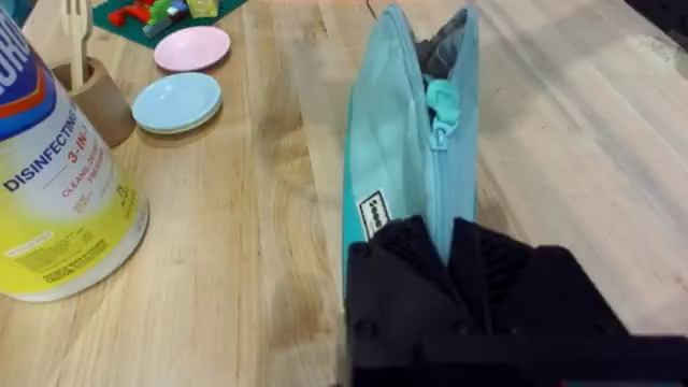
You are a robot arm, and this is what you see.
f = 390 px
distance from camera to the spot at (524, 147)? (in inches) It's roughly 12.5 in from the lens.
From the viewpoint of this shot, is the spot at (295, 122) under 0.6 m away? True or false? True
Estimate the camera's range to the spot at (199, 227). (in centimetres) 28.7 cm from the camera.
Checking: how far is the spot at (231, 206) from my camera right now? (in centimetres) 29.7 cm from the camera.
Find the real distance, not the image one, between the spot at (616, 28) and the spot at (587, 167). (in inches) Somewhere around 8.4 in.
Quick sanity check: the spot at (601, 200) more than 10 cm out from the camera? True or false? True
